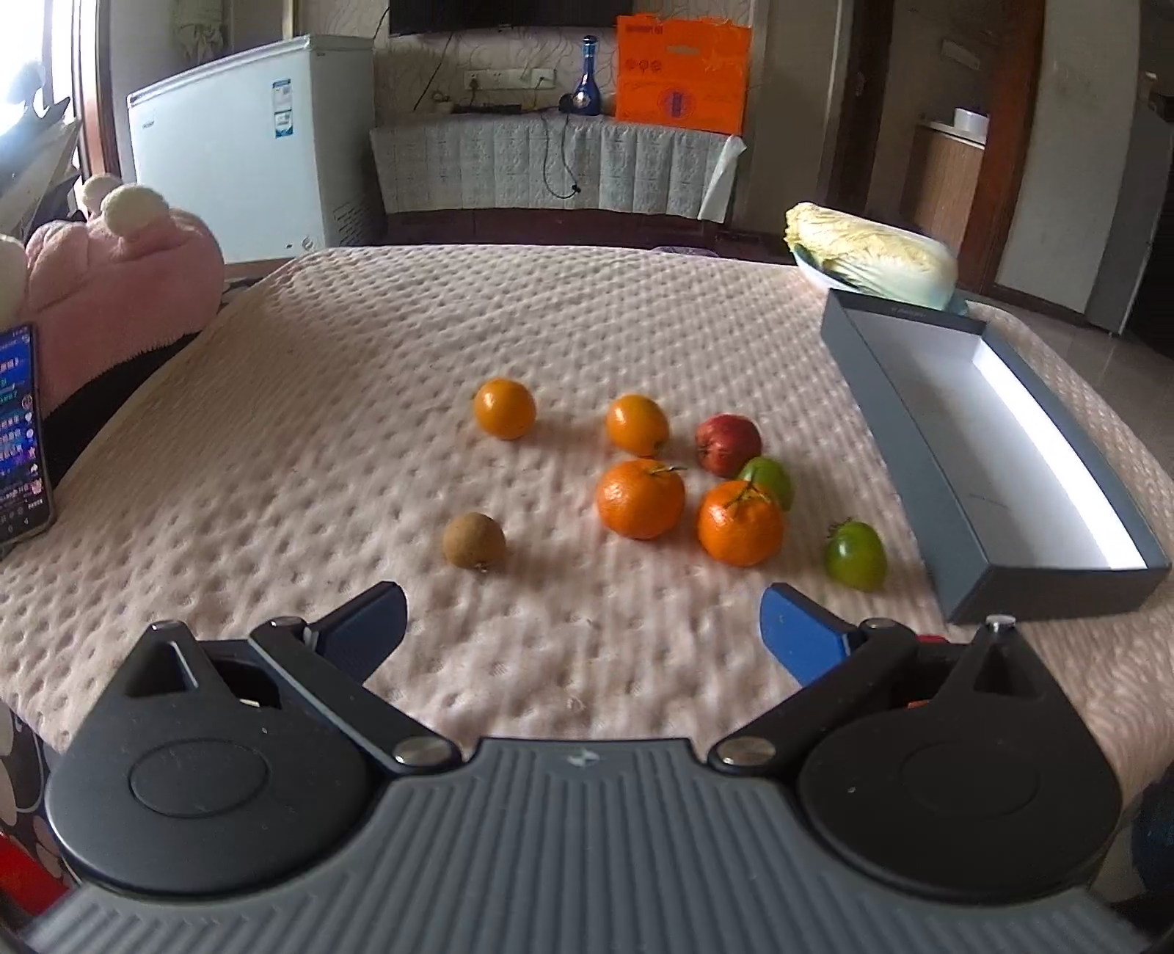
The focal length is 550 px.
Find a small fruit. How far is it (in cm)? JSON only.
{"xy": [503, 405], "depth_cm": 29.0}
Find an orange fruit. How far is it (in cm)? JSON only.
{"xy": [637, 494], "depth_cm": 23.7}
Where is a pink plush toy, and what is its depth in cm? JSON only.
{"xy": [152, 249], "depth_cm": 31.1}
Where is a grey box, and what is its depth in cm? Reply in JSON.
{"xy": [1025, 525], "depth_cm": 25.6}
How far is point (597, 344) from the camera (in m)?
0.394
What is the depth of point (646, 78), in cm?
140.5
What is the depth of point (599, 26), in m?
1.542
